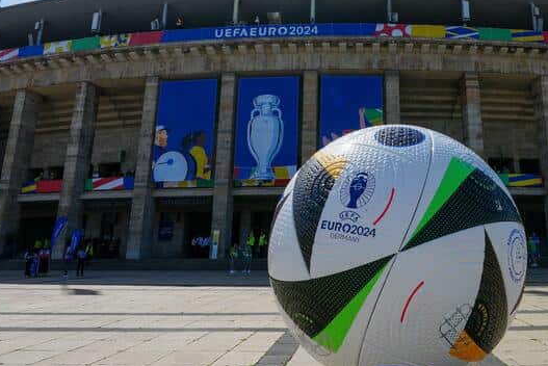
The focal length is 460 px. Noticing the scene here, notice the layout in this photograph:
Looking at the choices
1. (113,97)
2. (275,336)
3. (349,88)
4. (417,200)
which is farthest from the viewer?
(113,97)

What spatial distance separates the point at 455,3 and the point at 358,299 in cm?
3310

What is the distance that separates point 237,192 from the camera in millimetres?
28572

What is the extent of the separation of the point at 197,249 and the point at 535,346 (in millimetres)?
28171

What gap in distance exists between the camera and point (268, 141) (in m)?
28.2

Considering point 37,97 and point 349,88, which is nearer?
point 349,88

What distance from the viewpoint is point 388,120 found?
1048 inches

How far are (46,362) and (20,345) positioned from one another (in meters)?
1.60

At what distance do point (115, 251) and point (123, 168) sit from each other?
5.84m

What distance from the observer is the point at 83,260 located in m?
25.7

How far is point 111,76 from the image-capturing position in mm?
32402

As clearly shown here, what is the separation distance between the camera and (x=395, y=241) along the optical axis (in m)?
3.06

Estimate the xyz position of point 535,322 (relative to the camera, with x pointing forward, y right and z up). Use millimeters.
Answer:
(8601, 5309, -2802)

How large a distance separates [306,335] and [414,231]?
114cm

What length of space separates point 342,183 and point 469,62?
2766 centimetres

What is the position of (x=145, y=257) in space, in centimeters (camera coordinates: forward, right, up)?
(2909, -703, -412)

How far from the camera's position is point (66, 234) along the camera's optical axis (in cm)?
3077

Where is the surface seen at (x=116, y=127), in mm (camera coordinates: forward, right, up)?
(35538, -10768, 4308)

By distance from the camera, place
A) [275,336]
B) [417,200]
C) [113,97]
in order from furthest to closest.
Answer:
[113,97], [275,336], [417,200]

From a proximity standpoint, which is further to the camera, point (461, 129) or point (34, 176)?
point (34, 176)

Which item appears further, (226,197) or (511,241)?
(226,197)

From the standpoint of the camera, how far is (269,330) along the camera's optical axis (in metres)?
9.07

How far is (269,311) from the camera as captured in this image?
1115cm
